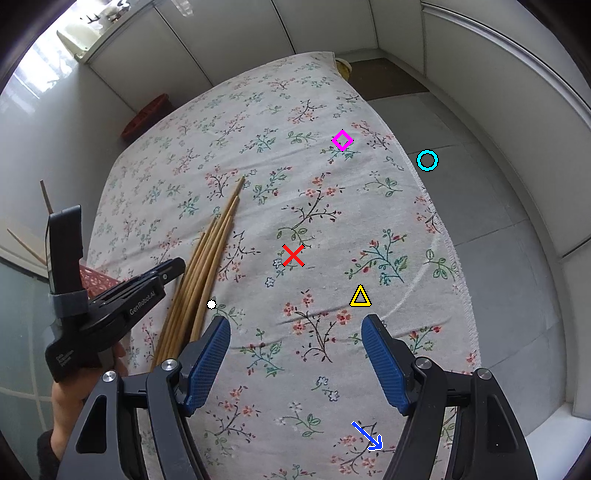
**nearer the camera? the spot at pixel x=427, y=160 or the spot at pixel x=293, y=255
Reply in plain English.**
The spot at pixel x=293, y=255, I think.

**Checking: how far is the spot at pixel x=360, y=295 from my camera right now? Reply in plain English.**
That's 16.9 cm.

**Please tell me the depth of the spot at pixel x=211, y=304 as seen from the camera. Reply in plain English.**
21.0 cm or so.

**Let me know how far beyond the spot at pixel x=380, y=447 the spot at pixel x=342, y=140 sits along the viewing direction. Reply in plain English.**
10.2 cm more distance.

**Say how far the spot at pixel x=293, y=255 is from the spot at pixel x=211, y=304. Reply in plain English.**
9.5 cm or so.

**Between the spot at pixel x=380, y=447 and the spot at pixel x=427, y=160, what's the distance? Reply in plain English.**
Approximately 65.6 cm.

